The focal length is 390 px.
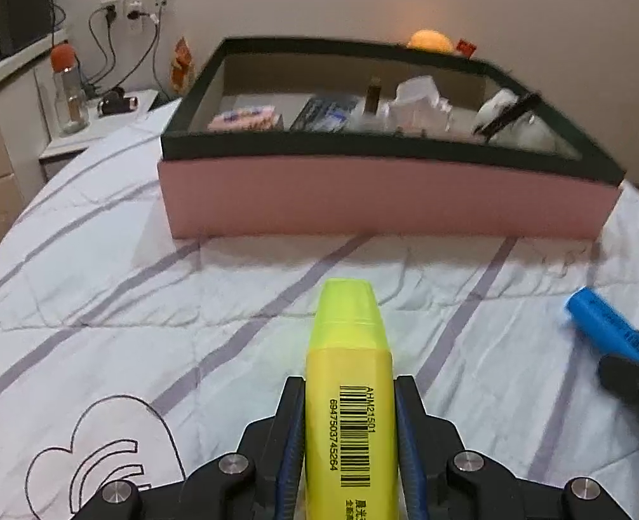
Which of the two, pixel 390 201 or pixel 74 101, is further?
pixel 74 101

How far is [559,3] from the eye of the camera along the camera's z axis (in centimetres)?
111.1

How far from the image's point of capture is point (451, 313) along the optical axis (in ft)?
0.56

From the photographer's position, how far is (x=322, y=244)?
0.655ft

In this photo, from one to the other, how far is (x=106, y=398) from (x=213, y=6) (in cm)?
126.0

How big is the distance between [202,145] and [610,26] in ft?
6.48

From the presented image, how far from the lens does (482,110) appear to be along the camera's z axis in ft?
0.92

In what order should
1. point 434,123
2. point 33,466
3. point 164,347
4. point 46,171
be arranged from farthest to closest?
point 46,171
point 434,123
point 164,347
point 33,466

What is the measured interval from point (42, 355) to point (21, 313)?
33mm

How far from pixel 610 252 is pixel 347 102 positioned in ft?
0.75

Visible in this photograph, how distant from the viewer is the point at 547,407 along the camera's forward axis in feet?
0.44

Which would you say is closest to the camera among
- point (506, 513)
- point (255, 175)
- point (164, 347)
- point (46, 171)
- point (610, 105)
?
point (506, 513)

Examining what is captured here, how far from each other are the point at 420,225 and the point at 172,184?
0.13 meters

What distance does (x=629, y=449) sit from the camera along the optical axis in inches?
4.47

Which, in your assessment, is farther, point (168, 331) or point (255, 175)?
point (255, 175)

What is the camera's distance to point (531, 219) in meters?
0.21

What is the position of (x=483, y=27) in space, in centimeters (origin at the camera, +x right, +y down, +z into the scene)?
(59.0, -88.7, 118.7)

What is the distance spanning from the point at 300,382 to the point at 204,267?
0.09 m

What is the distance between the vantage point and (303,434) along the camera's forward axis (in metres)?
0.10

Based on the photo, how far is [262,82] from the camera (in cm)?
35.2

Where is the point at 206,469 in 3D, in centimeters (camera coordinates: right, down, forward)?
(-2.5, 4.4, 7.3)

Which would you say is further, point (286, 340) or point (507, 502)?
point (286, 340)

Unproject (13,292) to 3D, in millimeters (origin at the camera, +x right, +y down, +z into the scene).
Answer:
(-162, 13, 159)
